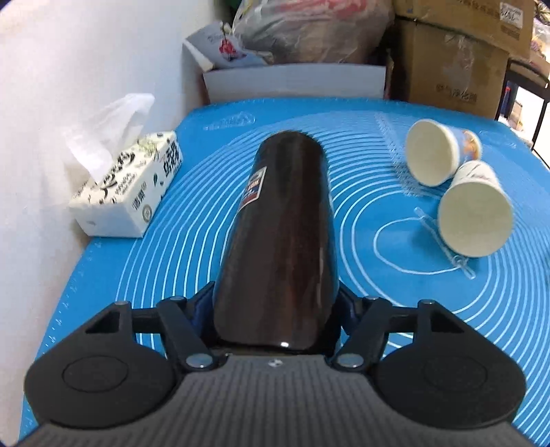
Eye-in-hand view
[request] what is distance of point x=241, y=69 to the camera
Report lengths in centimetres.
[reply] ~43 cm
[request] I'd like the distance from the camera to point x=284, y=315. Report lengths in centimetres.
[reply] ~9 cm
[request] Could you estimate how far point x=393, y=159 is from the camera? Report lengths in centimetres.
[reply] ~28 cm
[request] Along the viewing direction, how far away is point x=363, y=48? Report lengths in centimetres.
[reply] ~41 cm
